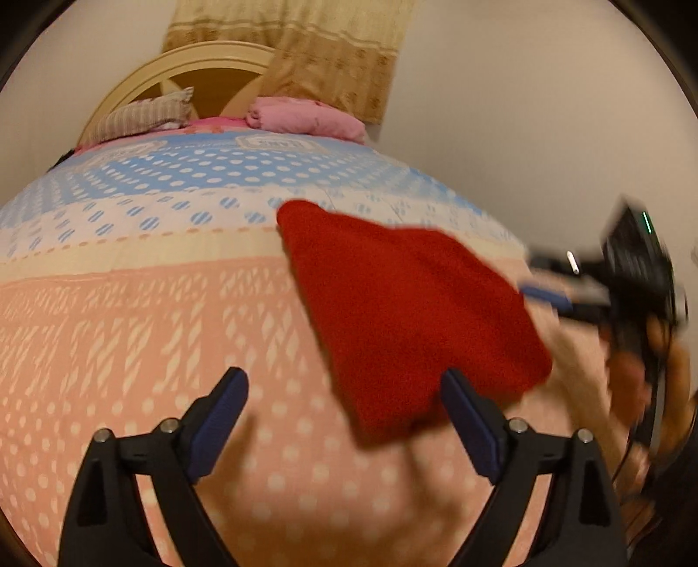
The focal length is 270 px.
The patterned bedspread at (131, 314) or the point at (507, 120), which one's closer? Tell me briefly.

the patterned bedspread at (131, 314)

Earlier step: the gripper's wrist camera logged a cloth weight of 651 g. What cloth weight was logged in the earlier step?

The logged cloth weight was 651 g.

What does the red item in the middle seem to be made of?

Soft fabric

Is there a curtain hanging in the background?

Yes, behind the headboard

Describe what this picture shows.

A folded red cloth item lies on a bed with a patterned cover, with two gripper fingers in the foreground and a hand holding a black gripper-like device on the right.

